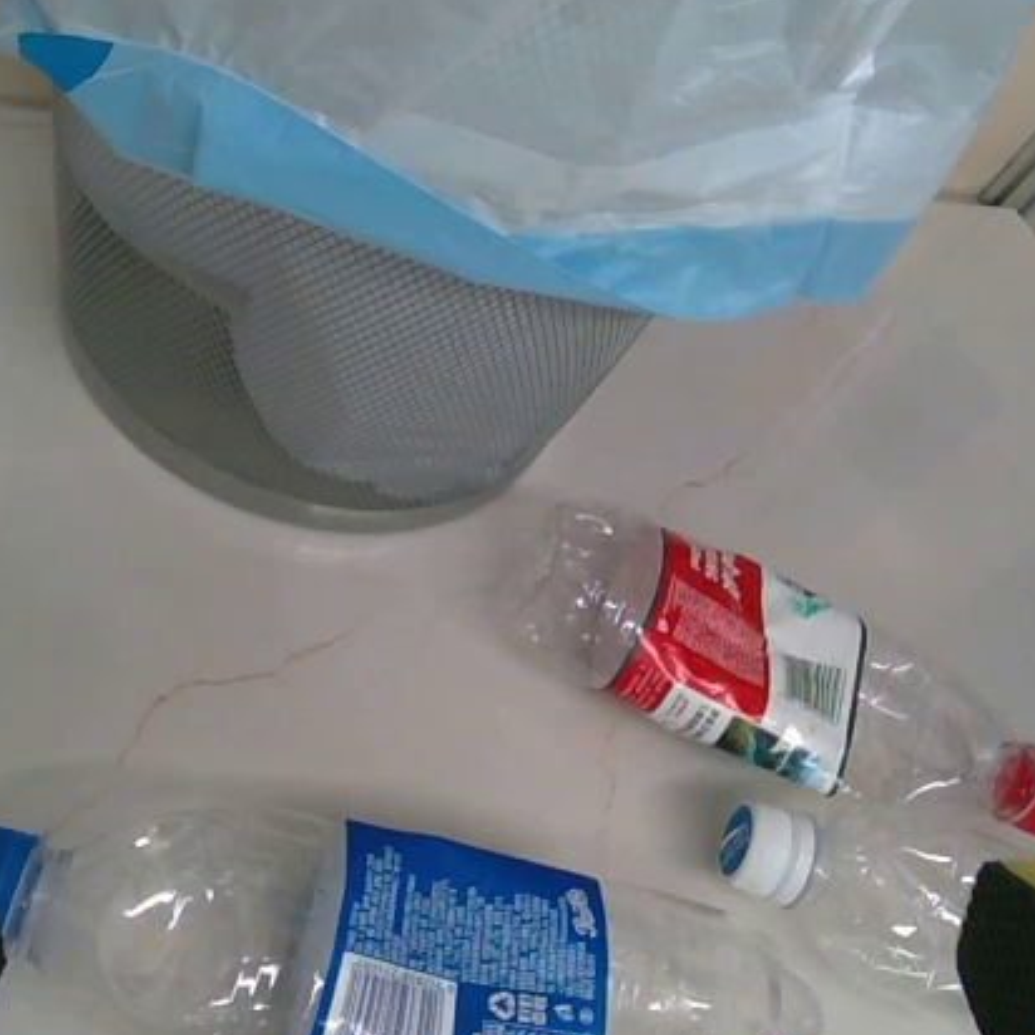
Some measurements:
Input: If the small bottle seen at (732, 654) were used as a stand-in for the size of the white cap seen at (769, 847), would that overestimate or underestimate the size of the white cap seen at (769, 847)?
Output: Overestimate
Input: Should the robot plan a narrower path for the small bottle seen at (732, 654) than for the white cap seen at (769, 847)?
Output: No
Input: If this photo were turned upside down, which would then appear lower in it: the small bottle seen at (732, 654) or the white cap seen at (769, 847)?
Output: The small bottle
